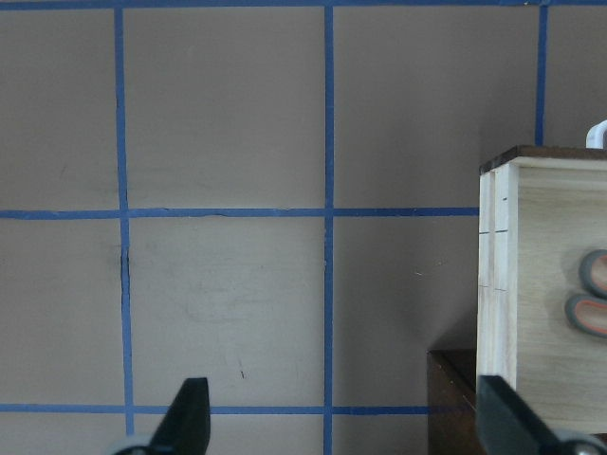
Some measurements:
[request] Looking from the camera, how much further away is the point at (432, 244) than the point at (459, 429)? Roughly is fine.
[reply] 10 cm.
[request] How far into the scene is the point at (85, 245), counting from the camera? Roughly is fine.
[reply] 52 cm.
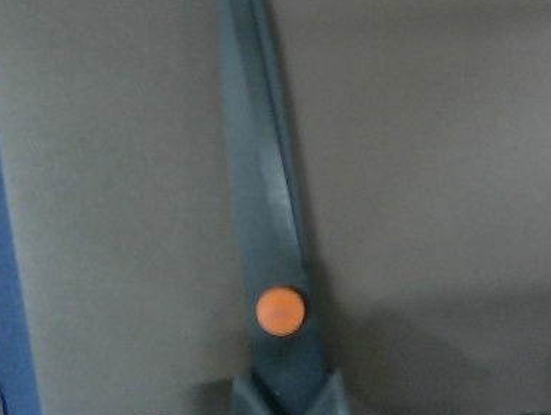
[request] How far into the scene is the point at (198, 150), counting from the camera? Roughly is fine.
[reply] 15 cm.
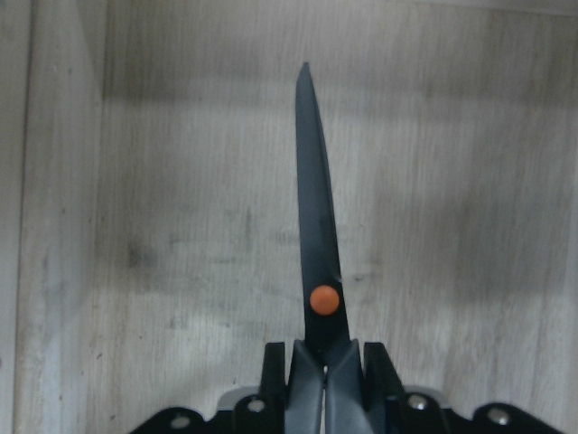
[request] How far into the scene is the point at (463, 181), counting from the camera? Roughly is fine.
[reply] 19 cm.
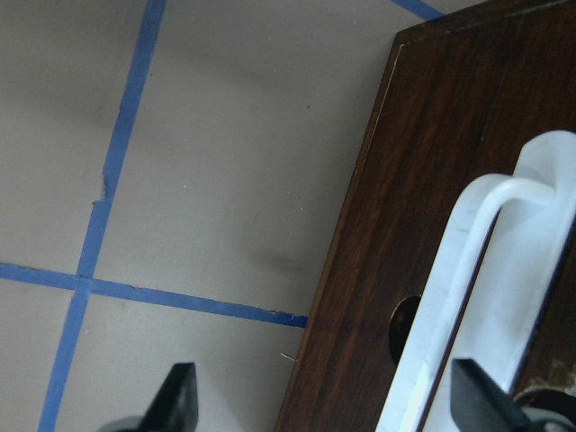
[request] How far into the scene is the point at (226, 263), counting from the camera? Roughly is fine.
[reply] 29 cm.
